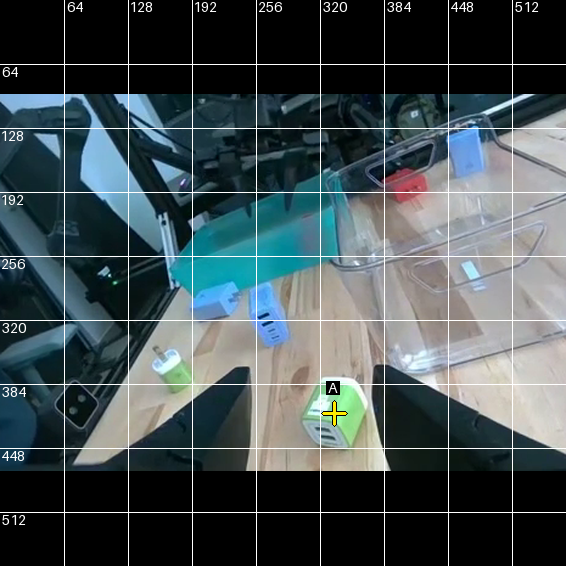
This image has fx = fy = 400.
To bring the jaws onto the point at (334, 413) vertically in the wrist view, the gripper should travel 10 cm down.
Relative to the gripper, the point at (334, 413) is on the right.
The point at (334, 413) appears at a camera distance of 26 cm.
